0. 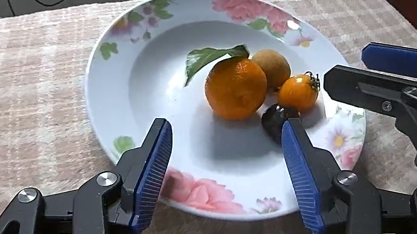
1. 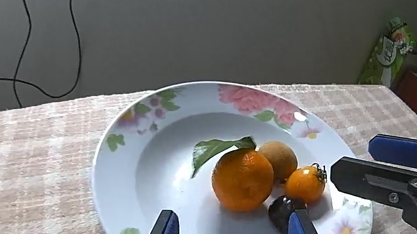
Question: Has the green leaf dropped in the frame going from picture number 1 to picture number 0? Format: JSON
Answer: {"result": "no"}

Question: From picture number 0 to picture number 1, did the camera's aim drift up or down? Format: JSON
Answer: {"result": "up"}

